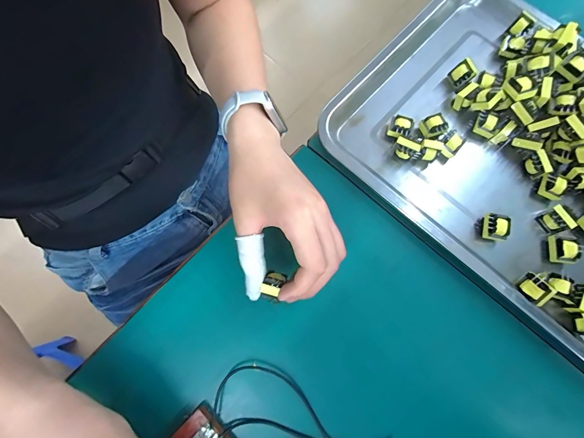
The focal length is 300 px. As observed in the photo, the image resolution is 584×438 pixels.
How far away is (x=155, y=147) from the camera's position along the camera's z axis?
0.35 m

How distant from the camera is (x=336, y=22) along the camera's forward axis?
188.0 cm

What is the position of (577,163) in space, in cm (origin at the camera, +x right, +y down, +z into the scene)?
(28.1, -5.5, 29.6)

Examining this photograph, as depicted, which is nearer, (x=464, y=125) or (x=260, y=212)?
(x=260, y=212)

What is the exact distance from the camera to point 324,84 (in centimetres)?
200.3

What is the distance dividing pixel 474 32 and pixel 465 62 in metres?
0.07

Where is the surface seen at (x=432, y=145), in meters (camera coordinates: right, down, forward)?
(0.139, -0.074, 0.301)

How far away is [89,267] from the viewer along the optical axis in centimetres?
39.6

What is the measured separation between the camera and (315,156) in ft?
1.09

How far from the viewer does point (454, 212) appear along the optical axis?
30.5 centimetres

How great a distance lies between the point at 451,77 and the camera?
0.34 m

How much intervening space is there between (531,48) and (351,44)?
5.721 ft

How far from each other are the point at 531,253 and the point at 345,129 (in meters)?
0.23

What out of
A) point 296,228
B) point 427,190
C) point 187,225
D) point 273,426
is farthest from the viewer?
point 187,225

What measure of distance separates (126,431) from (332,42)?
2.13 metres

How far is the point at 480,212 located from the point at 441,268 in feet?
0.24

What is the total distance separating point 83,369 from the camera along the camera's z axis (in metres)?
0.28

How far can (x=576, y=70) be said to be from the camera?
29.2cm

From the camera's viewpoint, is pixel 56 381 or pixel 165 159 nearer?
pixel 56 381

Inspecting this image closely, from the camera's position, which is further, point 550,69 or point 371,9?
point 371,9

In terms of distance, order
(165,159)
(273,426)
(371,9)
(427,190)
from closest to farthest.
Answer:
1. (273,426)
2. (427,190)
3. (165,159)
4. (371,9)

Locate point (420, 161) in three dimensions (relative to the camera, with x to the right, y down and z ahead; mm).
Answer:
(136, -61, 322)

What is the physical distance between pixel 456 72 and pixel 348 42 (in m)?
1.77
